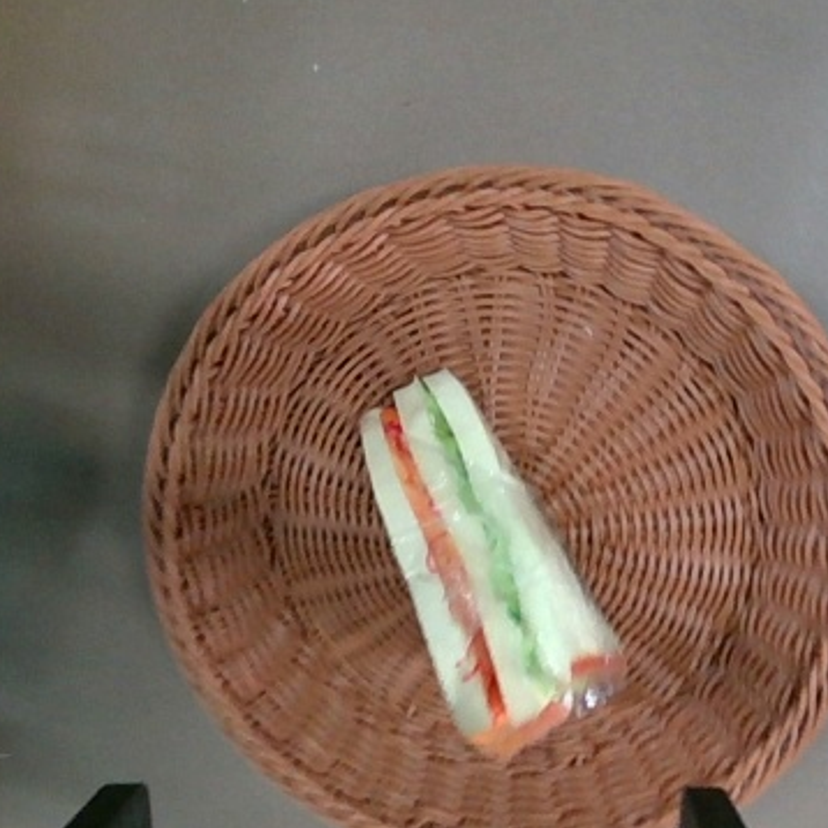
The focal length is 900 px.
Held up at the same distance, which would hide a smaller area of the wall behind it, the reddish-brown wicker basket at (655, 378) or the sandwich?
the sandwich
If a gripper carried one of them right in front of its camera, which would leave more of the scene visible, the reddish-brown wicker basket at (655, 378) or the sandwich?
the sandwich
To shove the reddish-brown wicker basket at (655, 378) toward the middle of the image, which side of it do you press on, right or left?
right
